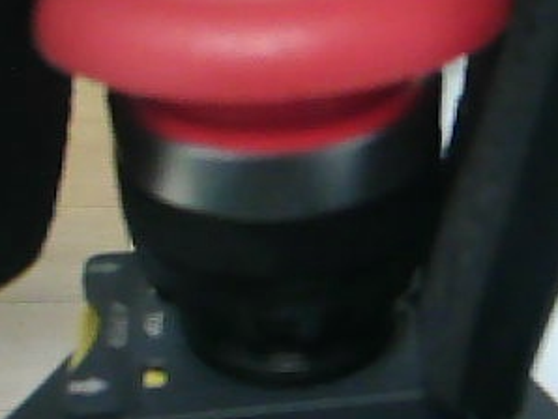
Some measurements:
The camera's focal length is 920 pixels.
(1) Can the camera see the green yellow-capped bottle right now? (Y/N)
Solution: N
(2) Depth reading at the cap at x=274, y=0?
Solution: Somewhere near 6.3 cm.
(3) Tell me the distance from the viewpoint to the surface at x=313, y=255.
Solution: It's roughly 7.8 cm from the lens.
